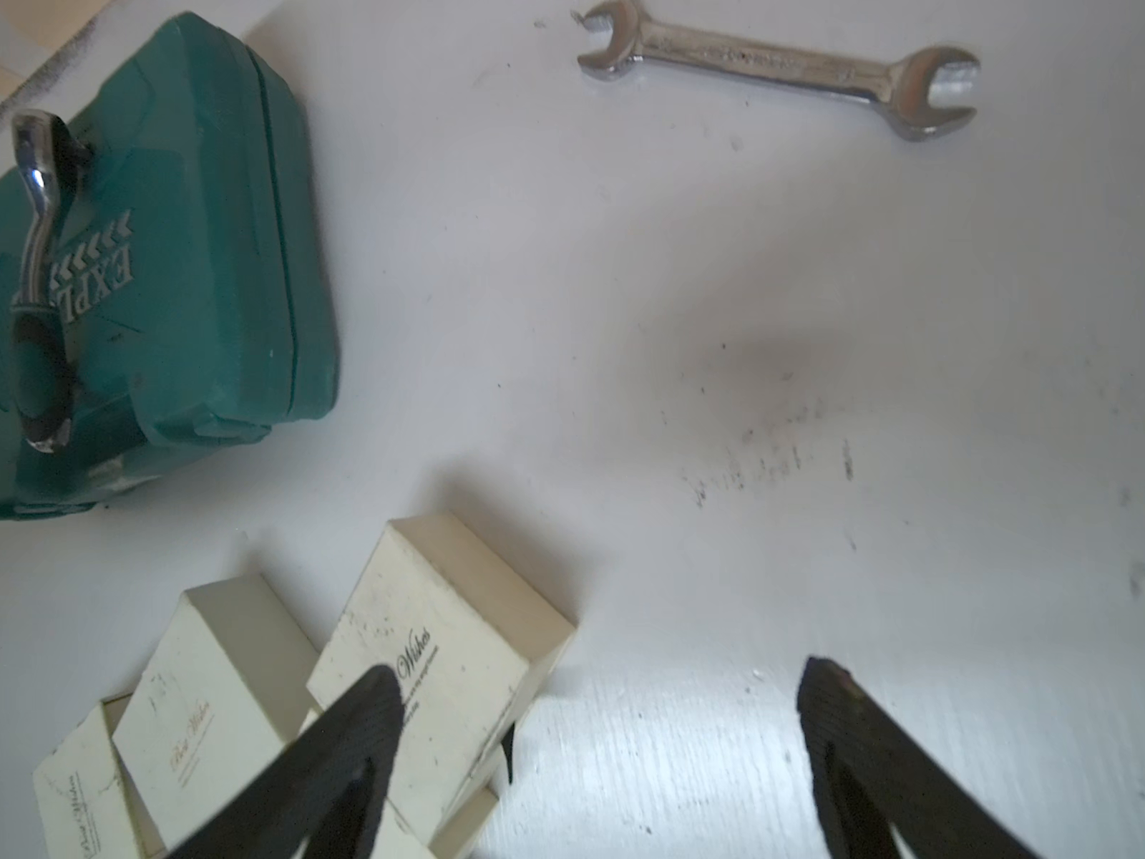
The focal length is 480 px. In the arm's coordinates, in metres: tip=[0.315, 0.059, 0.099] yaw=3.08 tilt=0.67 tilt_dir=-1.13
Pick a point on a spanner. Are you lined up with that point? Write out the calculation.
Spanner: at (779, 62)
Spot straight below the gripper: (674, 600)
Offset right in the picture ≈ 0.043 m
Offset up in the picture ≈ 0.185 m
Picture right, in the arm's axes = (cos(yaw), sin(yaw)) = (cos(3.08), sin(3.08)) = (-0.998, 0.062)
Picture up, in the arm's axes = (-sin(yaw), cos(yaw)) = (-0.062, -0.998)
Move = offset right · picture right + offset up · picture up = 0.043 · (-0.998, 0.062) + 0.185 · (-0.062, -0.998) = (-0.054, -0.182) m
Goal = tip + move = (0.315, 0.059) + (-0.054, -0.182) = (0.261, -0.123) m
Distance to move = √((-0.054)² + (-0.182)²) = 0.190 m
Lined up (within 0.02 m)? 0.190 ≥ 0.02, so no
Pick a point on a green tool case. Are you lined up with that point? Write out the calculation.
Green tool case: at (207, 245)
Spot straight below the gripper: (674, 600)
Offset right in the picture ≈ -0.193 m
Offset up in the picture ≈ 0.134 m
Picture right, in the arm's axes = (cos(yaw), sin(yaw)) = (cos(3.08), sin(3.08)) = (-0.998, 0.062)
Picture up, in the arm's axes = (-sin(yaw), cos(yaw)) = (-0.062, -0.998)
Move = offset right · picture right + offset up · picture up = -0.193 · (-0.998, 0.062) + 0.134 · (-0.062, -0.998) = (0.184, -0.146) m
Goal = tip + move = (0.315, 0.059) + (0.184, -0.146) = (0.499, -0.087) m
Distance to move = √(0.184² + (-0.146)²) = 0.235 m
Lined up (within 0.02 m)? 0.235 ≥ 0.02, so no
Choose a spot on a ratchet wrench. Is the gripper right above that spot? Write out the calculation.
Ratchet wrench: at (39, 245)
Spot straight below the gripper: (674, 600)
Offset right in the picture ≈ -0.285 m
Offset up in the picture ≈ 0.142 m
Picture right, in the arm's axes = (cos(yaw), sin(yaw)) = (cos(3.08), sin(3.08)) = (-0.998, 0.062)
Picture up, in the arm's axes = (-sin(yaw), cos(yaw)) = (-0.062, -0.998)
Move = offset right · picture right + offset up · picture up = -0.285 · (-0.998, 0.062) + 0.142 · (-0.062, -0.998) = (0.276, -0.159) m
Goal = tip + move = (0.315, 0.059) + (0.276, -0.159) = (0.591, -0.100) m
Distance to move = √(0.276² + (-0.159)²) = 0.319 m
Lined up (within 0.02 m)? 0.319 ≥ 0.02, so no
